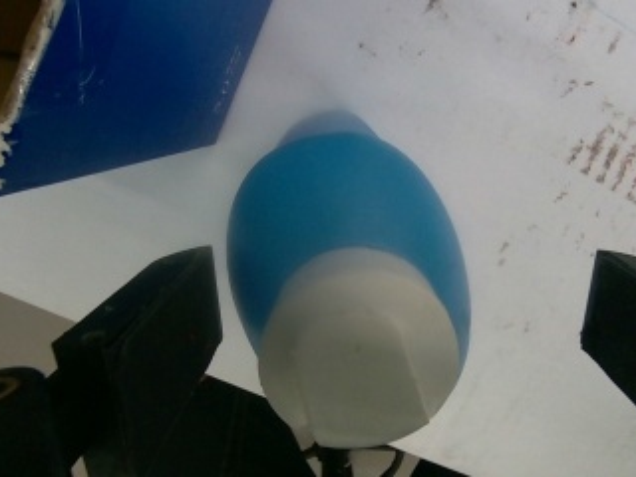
> So how far is point (553, 152) from the blue bottle at pixel (348, 225)? Give it in cm.
21.3
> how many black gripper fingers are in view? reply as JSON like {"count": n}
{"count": 2}
> At what distance from the camera does the blue bottle at pixel (348, 225) appear? Give it in cm.
8.2
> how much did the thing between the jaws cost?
The photo can't show what it cost, so I can't tell.
> Pick the nearer of point (332, 64) and point (430, 307).
point (430, 307)
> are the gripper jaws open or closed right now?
The jaws are open, with a wide gap between them.
